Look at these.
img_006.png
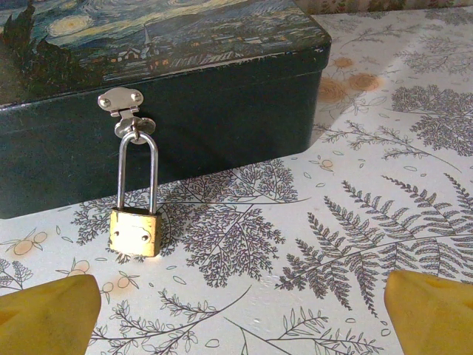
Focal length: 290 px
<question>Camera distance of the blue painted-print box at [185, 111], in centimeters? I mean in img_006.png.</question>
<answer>17.0 cm</answer>
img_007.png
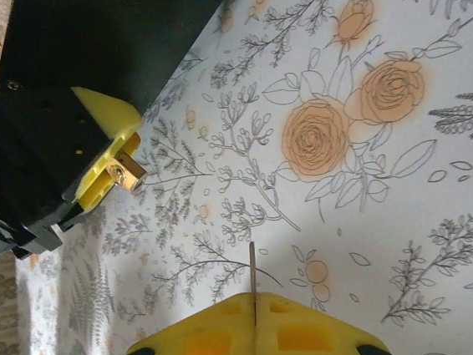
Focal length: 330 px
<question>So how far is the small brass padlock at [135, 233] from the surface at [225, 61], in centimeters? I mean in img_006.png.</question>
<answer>10.9 cm</answer>
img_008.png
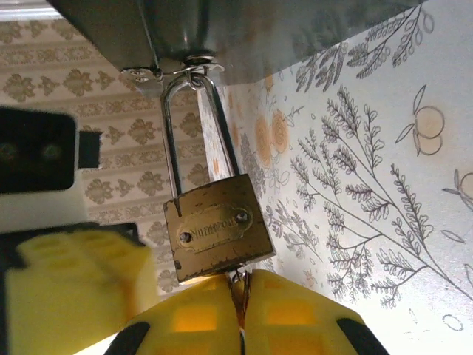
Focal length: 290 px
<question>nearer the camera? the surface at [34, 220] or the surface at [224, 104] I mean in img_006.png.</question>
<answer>the surface at [224, 104]</answer>
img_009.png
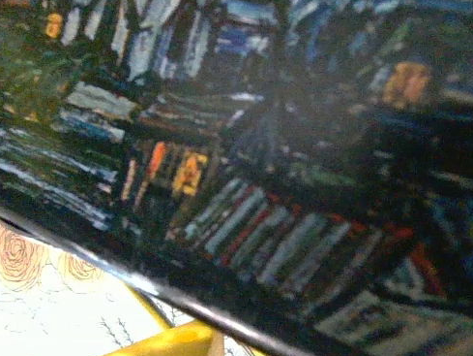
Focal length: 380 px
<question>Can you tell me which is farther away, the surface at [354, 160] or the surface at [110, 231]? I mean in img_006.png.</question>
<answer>the surface at [354, 160]</answer>
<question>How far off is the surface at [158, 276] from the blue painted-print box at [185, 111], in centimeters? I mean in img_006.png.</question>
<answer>9.9 cm</answer>
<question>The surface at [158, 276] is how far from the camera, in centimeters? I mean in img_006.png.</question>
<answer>16.9 cm</answer>
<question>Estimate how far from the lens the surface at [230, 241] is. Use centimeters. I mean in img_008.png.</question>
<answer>8.6 cm</answer>
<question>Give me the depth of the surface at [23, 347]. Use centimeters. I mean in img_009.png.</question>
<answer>17.0 cm</answer>
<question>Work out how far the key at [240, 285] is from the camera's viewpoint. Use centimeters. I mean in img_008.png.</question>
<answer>8.0 cm</answer>
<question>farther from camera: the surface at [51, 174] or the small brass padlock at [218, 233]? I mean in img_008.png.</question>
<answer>the surface at [51, 174]</answer>
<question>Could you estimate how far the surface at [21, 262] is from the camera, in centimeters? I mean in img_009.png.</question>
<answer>17.8 cm</answer>
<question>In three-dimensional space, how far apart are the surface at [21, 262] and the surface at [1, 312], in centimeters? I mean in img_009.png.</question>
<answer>2.6 cm</answer>
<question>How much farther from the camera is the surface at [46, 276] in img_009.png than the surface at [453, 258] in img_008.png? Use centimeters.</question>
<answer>9.1 cm</answer>
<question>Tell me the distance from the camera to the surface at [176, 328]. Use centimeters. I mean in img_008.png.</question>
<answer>6.6 cm</answer>
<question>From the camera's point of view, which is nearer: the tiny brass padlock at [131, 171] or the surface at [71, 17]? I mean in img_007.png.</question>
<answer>the surface at [71, 17]</answer>
